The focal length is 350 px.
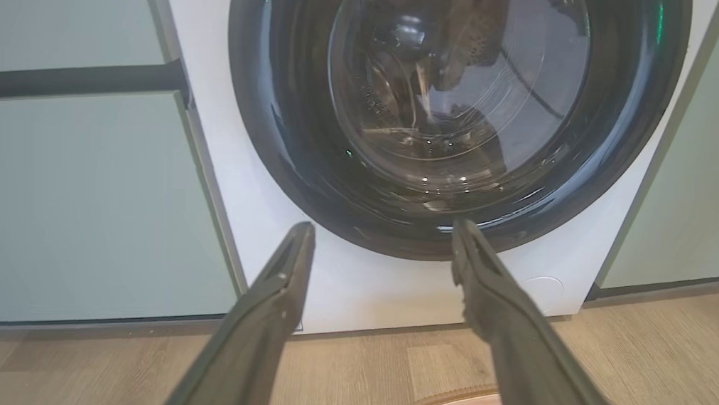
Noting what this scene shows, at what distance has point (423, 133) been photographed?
0.447 m

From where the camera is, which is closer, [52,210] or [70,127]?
[70,127]

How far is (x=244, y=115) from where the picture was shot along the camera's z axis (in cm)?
37.5

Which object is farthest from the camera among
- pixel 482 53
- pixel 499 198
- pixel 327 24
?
pixel 499 198

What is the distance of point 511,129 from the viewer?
438 millimetres

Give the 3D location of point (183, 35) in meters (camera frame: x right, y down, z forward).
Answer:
(-0.175, -0.166, 0.353)

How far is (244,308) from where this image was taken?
7.9cm

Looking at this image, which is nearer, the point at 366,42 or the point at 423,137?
the point at 366,42

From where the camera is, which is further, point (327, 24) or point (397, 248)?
point (397, 248)

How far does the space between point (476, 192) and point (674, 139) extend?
1.014ft

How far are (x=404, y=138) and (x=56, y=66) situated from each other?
1.276 feet

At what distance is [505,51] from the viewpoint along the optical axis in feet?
1.254

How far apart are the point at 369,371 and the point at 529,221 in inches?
14.82

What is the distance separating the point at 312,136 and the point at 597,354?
0.643 meters

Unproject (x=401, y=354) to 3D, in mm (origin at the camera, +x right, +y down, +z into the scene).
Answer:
(77, 275, 637)

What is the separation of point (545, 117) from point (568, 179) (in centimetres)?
8.5

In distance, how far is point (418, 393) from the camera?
0.577 metres

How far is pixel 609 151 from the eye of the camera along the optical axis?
1.301ft

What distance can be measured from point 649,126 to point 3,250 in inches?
34.70

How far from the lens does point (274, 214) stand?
0.484 m

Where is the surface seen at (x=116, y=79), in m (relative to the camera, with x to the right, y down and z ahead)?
(-0.259, -0.132, 0.386)

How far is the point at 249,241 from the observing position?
1.689 feet

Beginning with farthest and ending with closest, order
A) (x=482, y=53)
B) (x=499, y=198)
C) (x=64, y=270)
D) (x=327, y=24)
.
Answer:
(x=64, y=270), (x=499, y=198), (x=482, y=53), (x=327, y=24)
